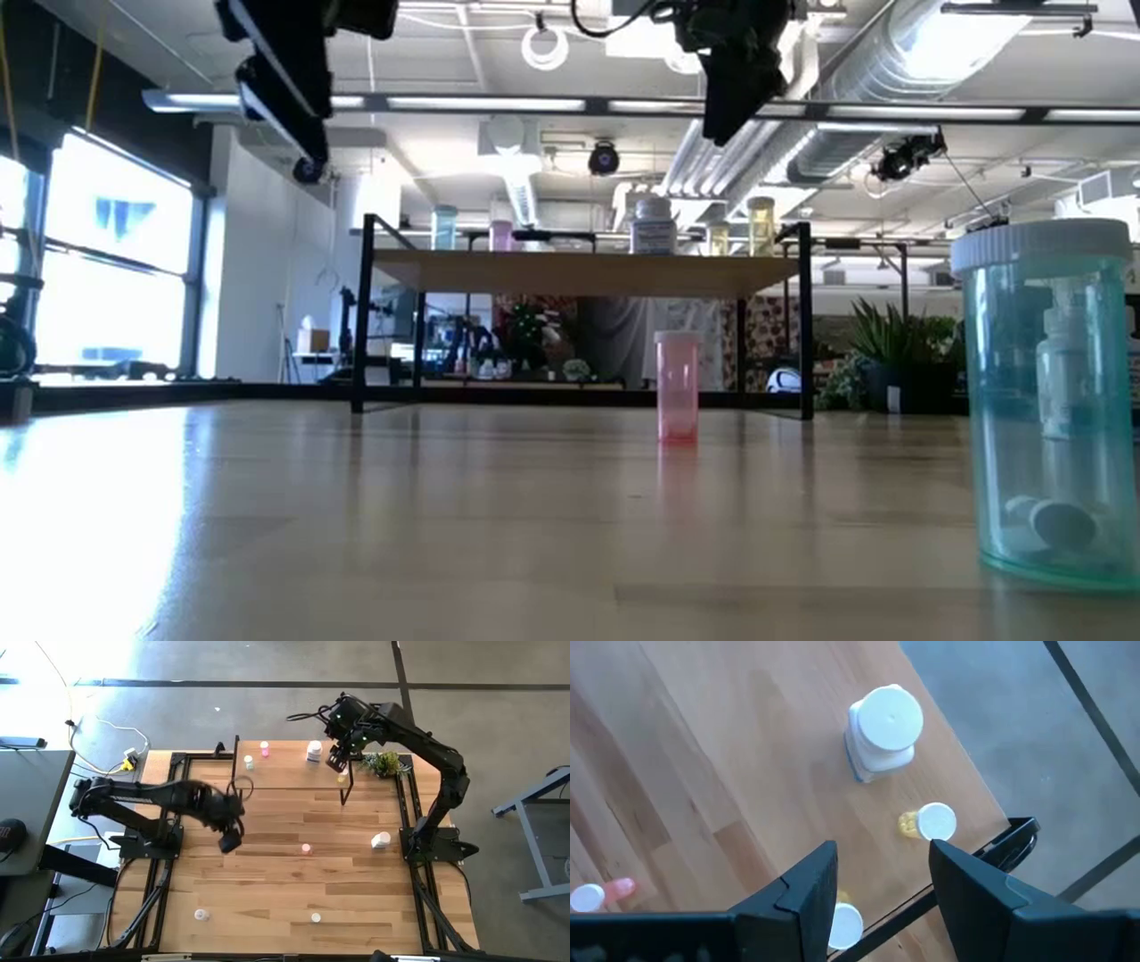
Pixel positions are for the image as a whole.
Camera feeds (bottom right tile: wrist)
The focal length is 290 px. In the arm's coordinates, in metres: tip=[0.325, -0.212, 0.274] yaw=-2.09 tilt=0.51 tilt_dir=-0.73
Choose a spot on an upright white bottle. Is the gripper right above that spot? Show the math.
Upright white bottle: pixel (883, 730)
Where the gripper would land: (853, 847)
Gap right in the image: about 0.009 m
Gap up in the image: about 0.069 m
Image right, in the arm's axes = (cos(yaw), sin(yaw)) = (cos(-2.09), sin(-2.09)) = (-0.496, -0.868)
Image up, in the arm's axes = (-sin(yaw), cos(yaw)) = (0.868, -0.496)
Move = gap right * image right + gap up * image up = 0.009 * (-0.496, -0.868) + 0.069 * (0.868, -0.496) = (0.055, -0.042) m
Goal = tip + move = (0.325, -0.212) + (0.055, -0.042) = (0.380, -0.254) m
Distance to move = sqrt(0.055^2 + (-0.042)^2) = 0.069 m
Lined up (within 0.02 m)? 0.069 >= 0.02, so no
